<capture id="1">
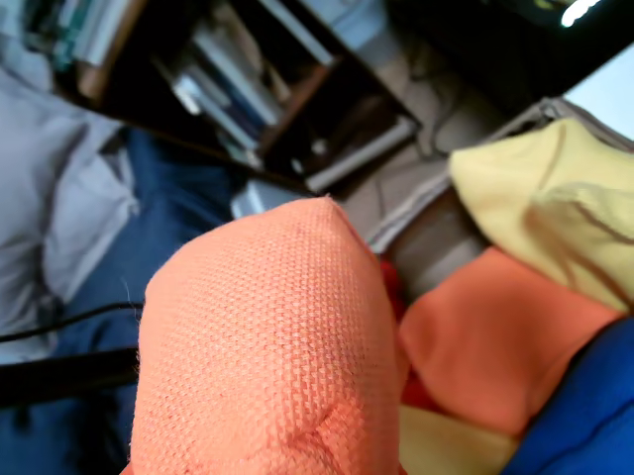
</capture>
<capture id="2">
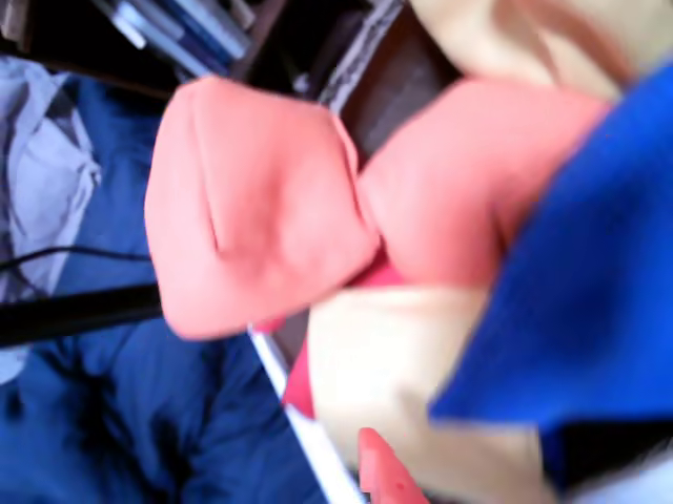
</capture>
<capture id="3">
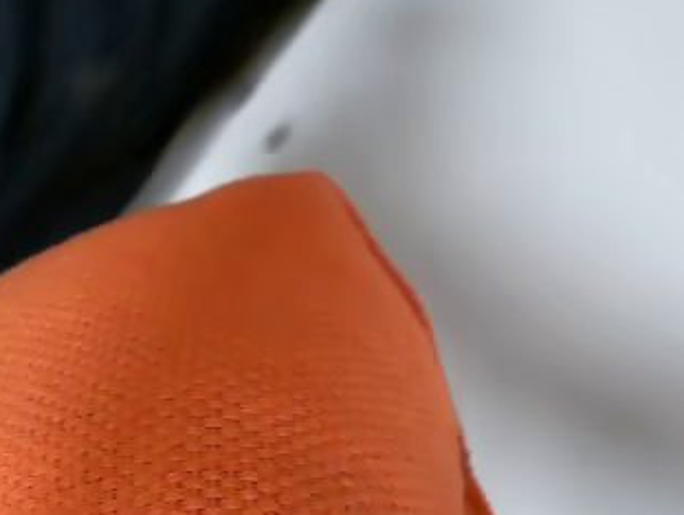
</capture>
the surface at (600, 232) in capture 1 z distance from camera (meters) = 0.09
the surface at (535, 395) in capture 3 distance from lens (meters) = 0.28
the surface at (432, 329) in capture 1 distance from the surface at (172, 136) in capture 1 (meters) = 0.57
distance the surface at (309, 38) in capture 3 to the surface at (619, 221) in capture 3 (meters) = 0.13
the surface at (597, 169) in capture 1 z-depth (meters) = 0.10
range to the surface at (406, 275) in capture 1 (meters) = 0.20
